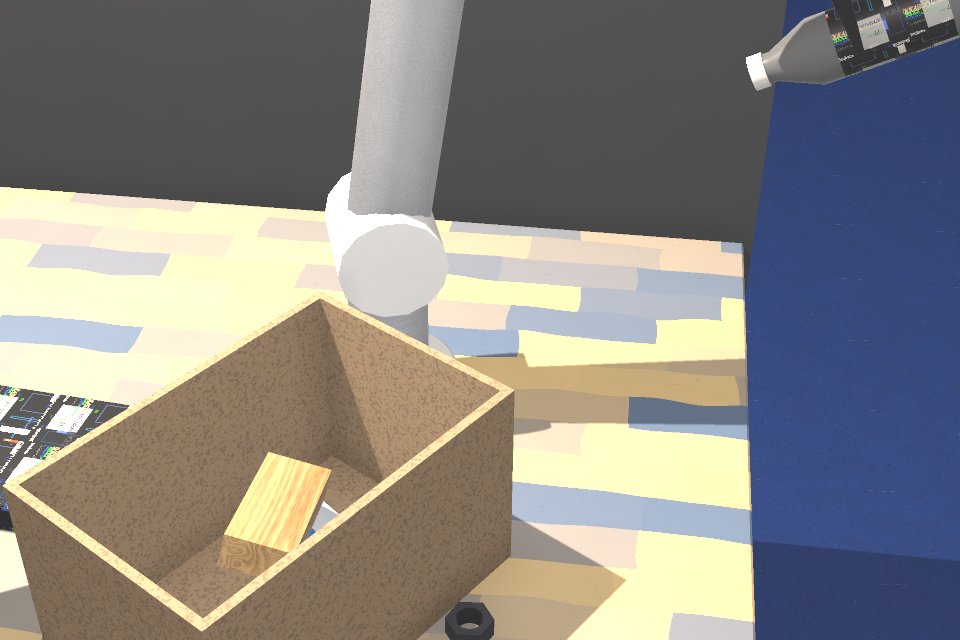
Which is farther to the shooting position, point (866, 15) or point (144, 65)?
point (144, 65)

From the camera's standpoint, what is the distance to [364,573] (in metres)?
0.94

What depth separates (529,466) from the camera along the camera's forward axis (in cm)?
119.9

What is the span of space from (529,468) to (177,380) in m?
0.33

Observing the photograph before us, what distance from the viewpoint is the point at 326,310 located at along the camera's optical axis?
1.11 meters

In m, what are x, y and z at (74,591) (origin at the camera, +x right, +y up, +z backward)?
(-0.272, -0.182, -0.930)

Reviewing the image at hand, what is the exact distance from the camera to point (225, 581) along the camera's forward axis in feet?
3.56

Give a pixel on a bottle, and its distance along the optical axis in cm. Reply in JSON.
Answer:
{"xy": [833, 48], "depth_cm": 114.1}

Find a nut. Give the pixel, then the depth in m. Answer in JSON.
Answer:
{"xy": [469, 616], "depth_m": 1.050}

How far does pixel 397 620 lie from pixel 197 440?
0.21 m

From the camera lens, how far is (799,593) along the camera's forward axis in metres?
2.27

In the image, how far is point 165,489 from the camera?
3.439 feet

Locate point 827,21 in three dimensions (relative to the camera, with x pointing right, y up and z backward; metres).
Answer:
(0.287, 0.247, -1.145)

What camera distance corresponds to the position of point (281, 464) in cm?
102.6

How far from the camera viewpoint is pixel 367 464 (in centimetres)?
117.4

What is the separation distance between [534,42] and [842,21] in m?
0.36

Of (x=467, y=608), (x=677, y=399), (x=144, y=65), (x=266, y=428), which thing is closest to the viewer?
(x=467, y=608)

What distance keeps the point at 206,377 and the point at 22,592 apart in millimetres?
231

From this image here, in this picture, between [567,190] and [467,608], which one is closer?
[467,608]
